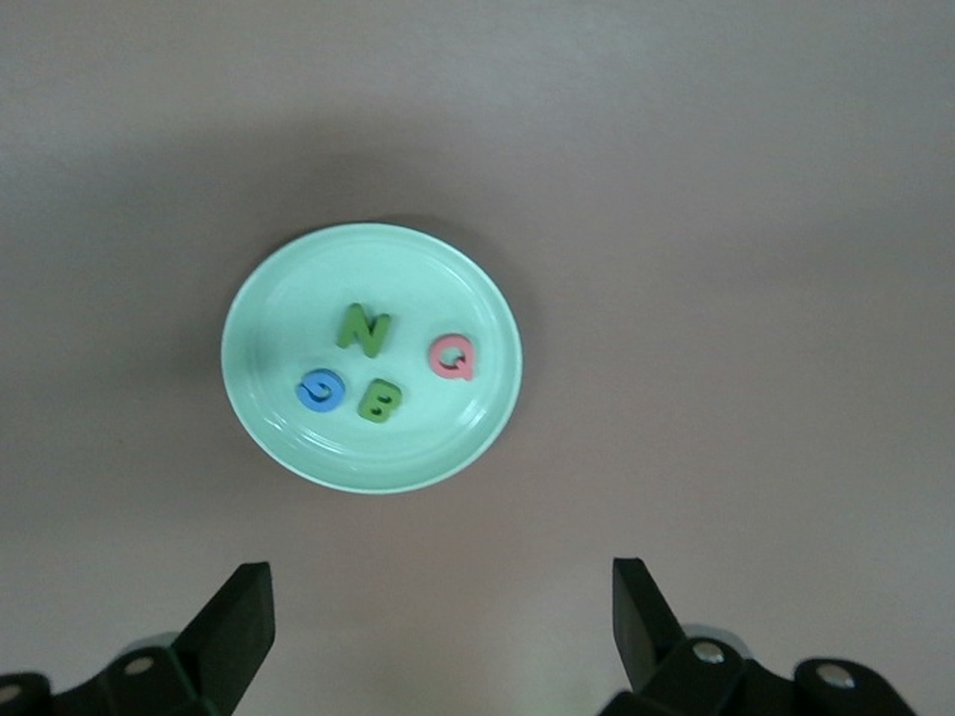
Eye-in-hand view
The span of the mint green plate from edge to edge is 19.7 cm.
